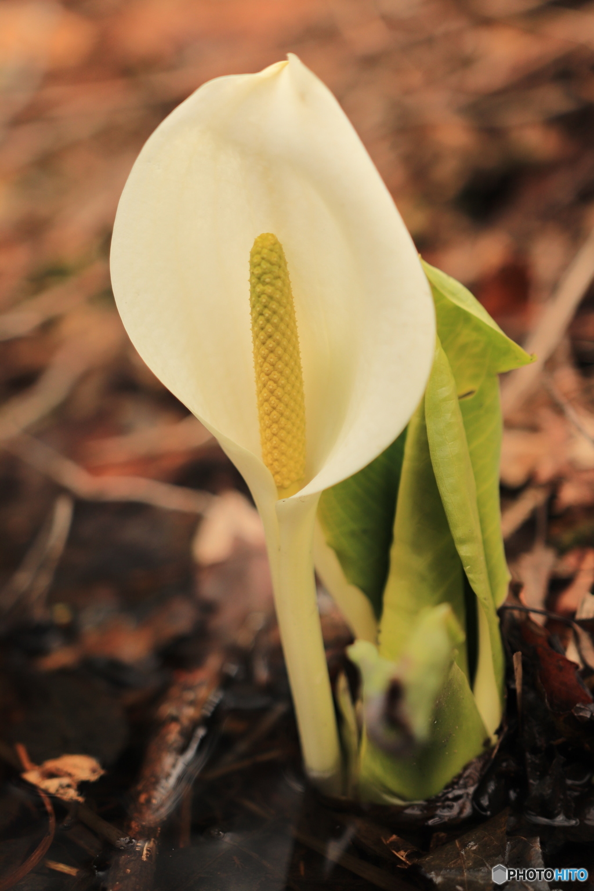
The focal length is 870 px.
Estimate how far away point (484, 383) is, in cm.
29.4
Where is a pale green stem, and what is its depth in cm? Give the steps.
Position in the image: (304, 640)
Endpoints: (288, 501), (328, 792)
Size in the image = sqrt((328 - 288)**2 + (792 - 501)**2) = 294 px
True size ~ 9.8 cm
Distance from the camera = focal length * true size / size in the image = 870 * 9.8 / 294 = 29.0 cm
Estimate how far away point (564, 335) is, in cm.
50.3
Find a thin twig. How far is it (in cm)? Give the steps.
Position in the image: (105, 483)
Endpoints: (2, 445), (205, 508)
Size in the image = sqrt((205 - 2)**2 + (508 - 445)**2) = 213 px
True size ~ 13.1 cm
Distance from the camera = focal length * true size / size in the image = 870 * 13.1 / 213 = 53.5 cm
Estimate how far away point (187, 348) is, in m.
0.280
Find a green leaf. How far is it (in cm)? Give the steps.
Position in the image: (465, 524)
Endpoints: (438, 339), (494, 730)
Size in the image = sqrt((494 - 438)**2 + (730 - 339)**2) = 395 px
True size ~ 11.7 cm
Distance from the camera = focal length * true size / size in the image = 870 * 11.7 / 395 = 25.8 cm
